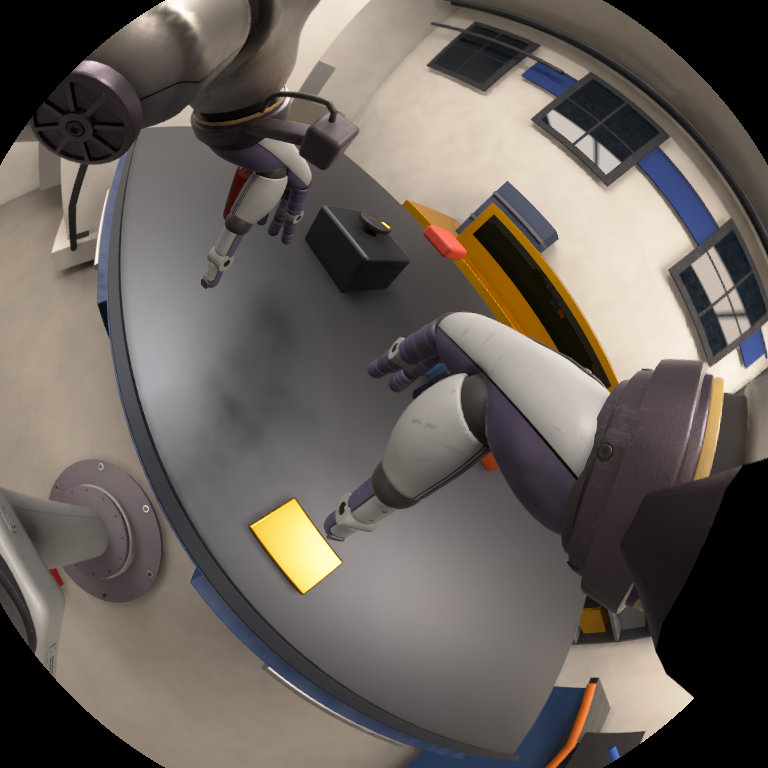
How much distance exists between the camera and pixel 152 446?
0.569 feet

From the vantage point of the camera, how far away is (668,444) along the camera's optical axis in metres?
0.025

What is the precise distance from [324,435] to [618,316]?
7.517 feet

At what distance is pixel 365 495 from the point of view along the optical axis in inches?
4.47

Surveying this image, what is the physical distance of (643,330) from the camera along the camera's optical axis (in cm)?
133.7

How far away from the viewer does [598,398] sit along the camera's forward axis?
5.0cm

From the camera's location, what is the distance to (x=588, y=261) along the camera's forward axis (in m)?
1.479

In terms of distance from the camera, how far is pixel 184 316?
26.2 centimetres

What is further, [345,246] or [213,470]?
[345,246]

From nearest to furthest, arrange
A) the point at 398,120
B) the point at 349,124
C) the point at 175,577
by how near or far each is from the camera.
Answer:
the point at 349,124 < the point at 175,577 < the point at 398,120

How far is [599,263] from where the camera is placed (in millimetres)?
1424

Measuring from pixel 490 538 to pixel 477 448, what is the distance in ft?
1.379

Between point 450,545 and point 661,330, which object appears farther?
point 661,330

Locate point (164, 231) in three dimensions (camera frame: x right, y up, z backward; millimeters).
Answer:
(-360, 250, -280)

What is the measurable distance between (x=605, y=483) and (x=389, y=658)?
0.358m

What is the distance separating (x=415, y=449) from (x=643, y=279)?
2392 mm

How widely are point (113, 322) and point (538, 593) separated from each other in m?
0.852

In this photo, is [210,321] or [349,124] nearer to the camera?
[349,124]

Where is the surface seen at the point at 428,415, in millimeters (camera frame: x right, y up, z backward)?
(14, -10, -85)

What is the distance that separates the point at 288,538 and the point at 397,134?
131.24 inches

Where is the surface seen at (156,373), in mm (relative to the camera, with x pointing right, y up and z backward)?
(-249, 12, -217)

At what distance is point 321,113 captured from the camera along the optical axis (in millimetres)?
1443

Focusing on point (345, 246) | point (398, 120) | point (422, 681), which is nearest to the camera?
point (422, 681)
